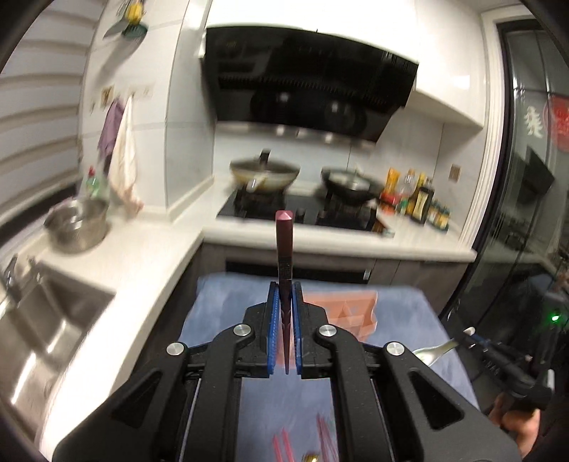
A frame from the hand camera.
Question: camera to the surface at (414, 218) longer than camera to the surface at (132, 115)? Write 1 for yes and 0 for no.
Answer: 1

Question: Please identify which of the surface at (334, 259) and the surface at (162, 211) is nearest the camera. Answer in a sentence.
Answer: The surface at (162, 211) is in front.

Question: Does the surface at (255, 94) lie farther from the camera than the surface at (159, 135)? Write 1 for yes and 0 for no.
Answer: 1

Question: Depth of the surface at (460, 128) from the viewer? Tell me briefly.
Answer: Estimated at 35.9 inches.

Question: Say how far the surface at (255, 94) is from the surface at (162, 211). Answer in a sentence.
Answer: My estimate is 26.8 inches.

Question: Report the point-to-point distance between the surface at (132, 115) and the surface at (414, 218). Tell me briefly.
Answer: Just about 55.7 inches.

